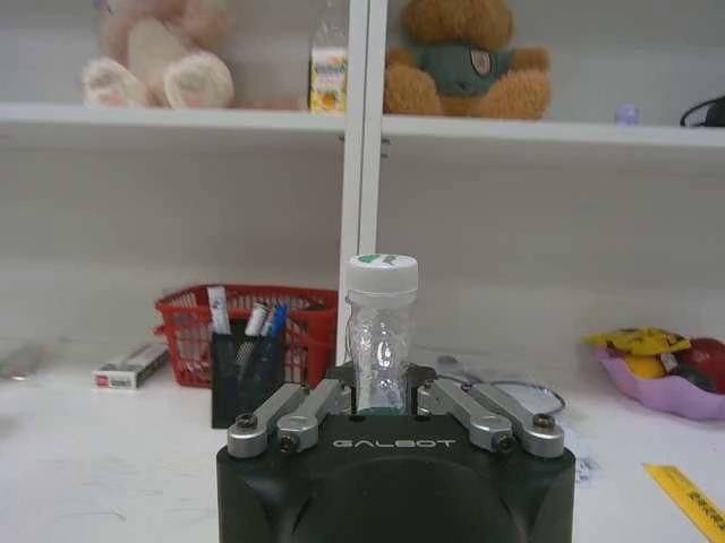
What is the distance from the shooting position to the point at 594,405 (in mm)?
597

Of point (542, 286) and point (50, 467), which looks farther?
point (542, 286)

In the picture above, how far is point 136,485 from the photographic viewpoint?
0.388 meters

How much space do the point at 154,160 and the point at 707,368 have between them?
2.881 feet

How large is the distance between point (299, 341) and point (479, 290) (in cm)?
32.4

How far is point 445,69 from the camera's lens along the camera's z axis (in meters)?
0.586

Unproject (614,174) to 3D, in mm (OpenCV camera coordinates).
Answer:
(405, -159, 691)

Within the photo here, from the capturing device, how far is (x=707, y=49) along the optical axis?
2.166 ft

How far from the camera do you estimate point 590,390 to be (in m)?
0.652

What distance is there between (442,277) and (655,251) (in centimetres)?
34.2

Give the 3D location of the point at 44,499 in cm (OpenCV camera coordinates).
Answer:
(-25.9, 18.6, 36.5)

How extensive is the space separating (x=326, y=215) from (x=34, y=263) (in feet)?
1.675

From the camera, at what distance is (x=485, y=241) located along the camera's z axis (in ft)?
2.349

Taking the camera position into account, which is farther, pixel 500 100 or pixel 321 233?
pixel 321 233

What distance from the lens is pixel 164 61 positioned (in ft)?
1.884

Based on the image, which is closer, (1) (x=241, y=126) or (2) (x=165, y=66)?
(1) (x=241, y=126)

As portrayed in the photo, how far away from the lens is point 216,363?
1.572 feet
